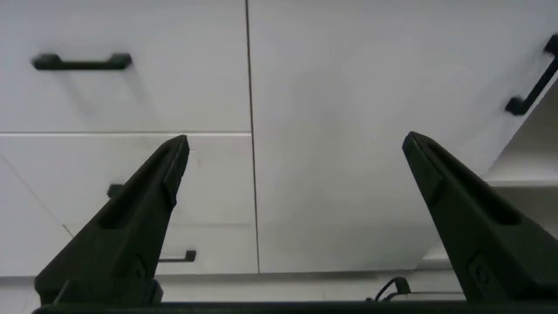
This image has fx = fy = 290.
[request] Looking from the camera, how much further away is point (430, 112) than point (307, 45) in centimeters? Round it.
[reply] 7cm
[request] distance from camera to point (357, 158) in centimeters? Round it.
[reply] 45cm
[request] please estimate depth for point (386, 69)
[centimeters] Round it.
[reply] 35cm
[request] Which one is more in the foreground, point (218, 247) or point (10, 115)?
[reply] point (10, 115)
